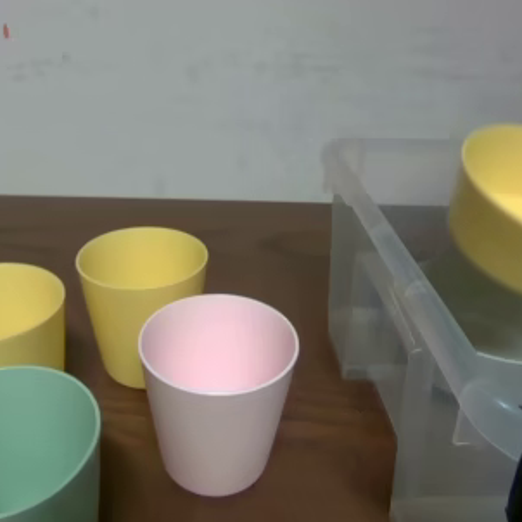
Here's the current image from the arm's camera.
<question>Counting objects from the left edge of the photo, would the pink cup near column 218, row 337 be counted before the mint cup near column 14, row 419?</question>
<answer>no</answer>
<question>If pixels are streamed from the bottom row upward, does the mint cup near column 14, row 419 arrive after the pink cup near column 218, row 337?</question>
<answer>no</answer>
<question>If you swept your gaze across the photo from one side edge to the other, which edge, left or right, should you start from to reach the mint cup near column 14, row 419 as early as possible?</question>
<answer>left</answer>
